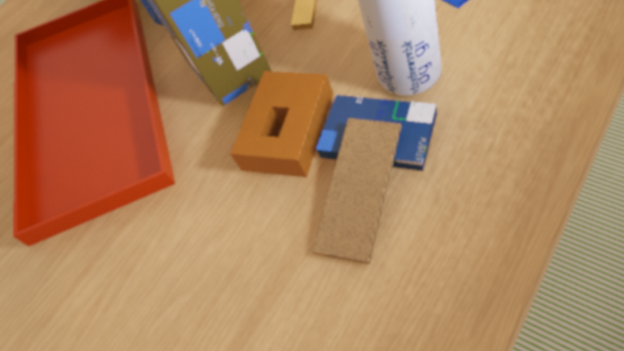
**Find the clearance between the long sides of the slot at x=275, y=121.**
around 1.5 centimetres

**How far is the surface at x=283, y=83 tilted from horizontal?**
around 0 deg

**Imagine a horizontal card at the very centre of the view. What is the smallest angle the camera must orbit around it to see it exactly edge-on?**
around 55 deg

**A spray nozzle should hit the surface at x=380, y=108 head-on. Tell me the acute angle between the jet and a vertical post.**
around 0 deg

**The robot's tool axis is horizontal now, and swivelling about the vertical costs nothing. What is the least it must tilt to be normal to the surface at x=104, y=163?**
around 90 deg

